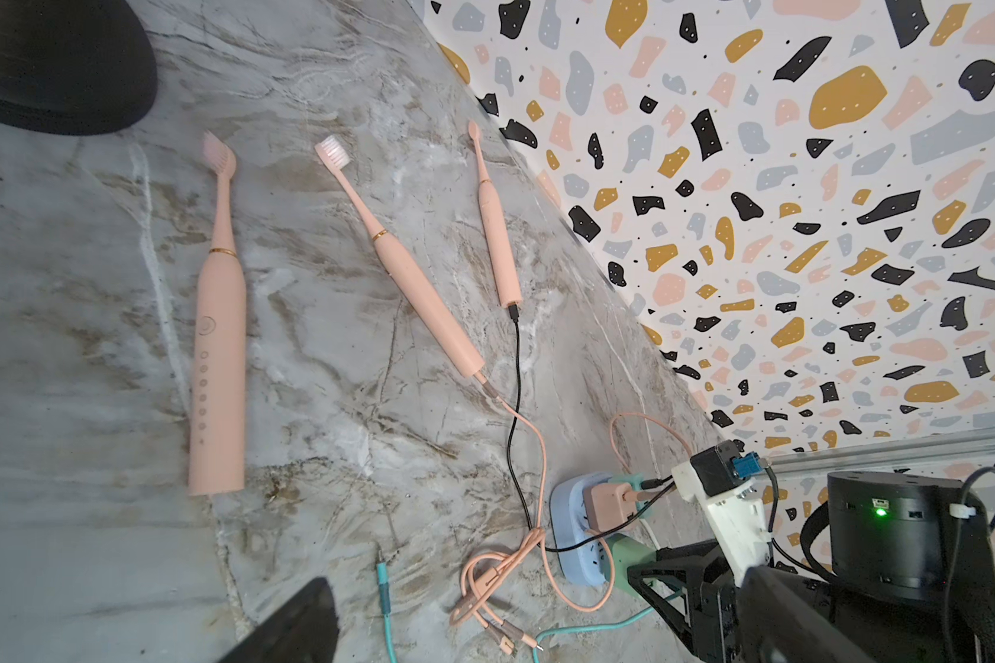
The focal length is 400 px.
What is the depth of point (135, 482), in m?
0.205
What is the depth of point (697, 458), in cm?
30.2
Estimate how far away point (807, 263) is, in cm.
56.8
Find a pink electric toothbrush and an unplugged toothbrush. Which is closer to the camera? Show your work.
Pink electric toothbrush: at (397, 259), depth ≈ 33.4 cm
Unplugged toothbrush: at (220, 321), depth ≈ 22.9 cm
Depths: 22.9 < 33.4
Closer: unplugged toothbrush
